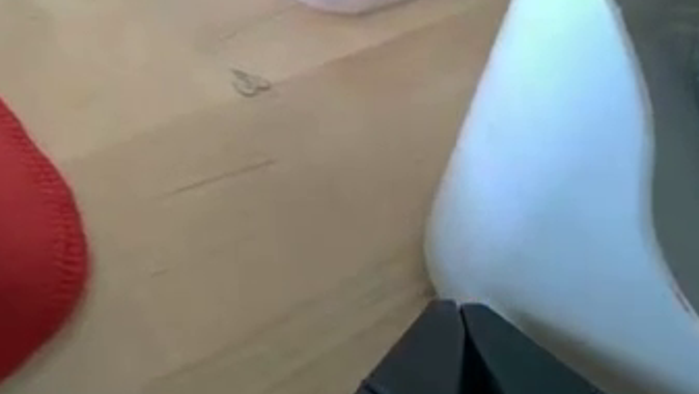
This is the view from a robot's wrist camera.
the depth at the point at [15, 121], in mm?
Approximately 136 mm.
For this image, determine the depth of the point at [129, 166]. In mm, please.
Approximately 138 mm.
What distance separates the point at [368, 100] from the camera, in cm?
Approximately 15.8 cm.
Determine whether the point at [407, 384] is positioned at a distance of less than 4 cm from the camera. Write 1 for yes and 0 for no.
0
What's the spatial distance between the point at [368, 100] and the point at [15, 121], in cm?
Approximately 7.3 cm.
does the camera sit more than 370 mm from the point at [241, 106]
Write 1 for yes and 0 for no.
0
